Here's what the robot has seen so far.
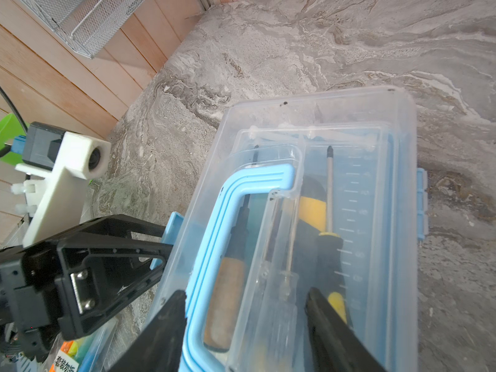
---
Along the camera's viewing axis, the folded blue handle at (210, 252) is 5.3 inches out.
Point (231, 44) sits 19.0 inches from the camera.
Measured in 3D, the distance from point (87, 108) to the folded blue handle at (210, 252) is 25.6 inches.
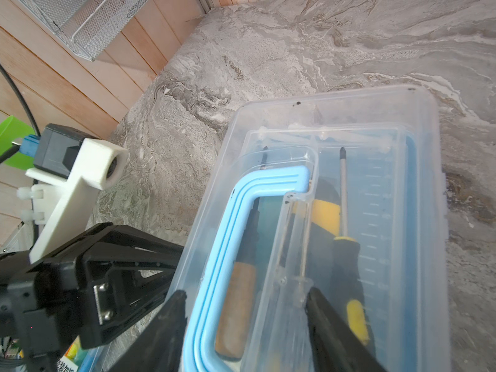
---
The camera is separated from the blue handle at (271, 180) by 5.9 inches.
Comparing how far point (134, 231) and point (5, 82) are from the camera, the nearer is point (134, 231).
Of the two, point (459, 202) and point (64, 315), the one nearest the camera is point (64, 315).
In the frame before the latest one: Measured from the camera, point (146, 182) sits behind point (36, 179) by 9.3 inches.
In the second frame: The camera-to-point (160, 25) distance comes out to 24.2 inches.
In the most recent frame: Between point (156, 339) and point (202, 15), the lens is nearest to point (156, 339).
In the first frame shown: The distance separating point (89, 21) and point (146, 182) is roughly 13.2 inches.
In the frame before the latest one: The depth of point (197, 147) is 14.9 inches.
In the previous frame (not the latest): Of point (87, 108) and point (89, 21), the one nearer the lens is point (89, 21).
